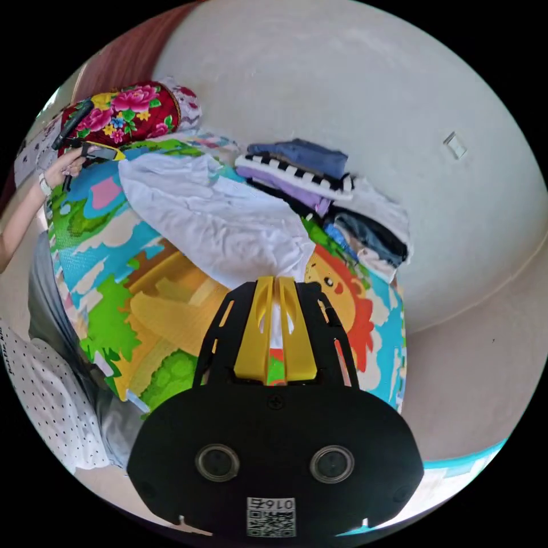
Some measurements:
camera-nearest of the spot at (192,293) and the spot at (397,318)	The spot at (192,293).
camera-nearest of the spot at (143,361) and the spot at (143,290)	The spot at (143,361).
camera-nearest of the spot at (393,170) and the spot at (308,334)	The spot at (308,334).
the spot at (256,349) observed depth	6.8 cm.
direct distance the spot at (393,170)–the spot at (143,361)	87.0 cm.
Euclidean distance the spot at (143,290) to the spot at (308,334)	23.8 cm.
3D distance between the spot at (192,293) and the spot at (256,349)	19.3 cm.
